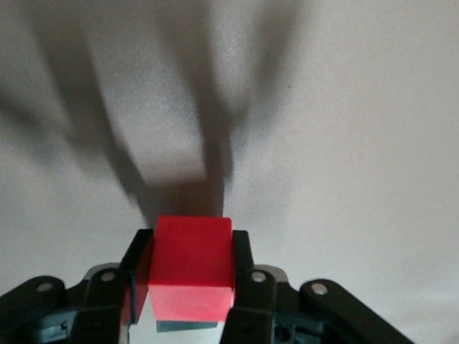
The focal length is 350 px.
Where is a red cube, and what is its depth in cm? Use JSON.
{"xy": [192, 276], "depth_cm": 13.9}
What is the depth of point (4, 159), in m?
0.139
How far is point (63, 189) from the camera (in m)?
0.154
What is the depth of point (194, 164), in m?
0.155
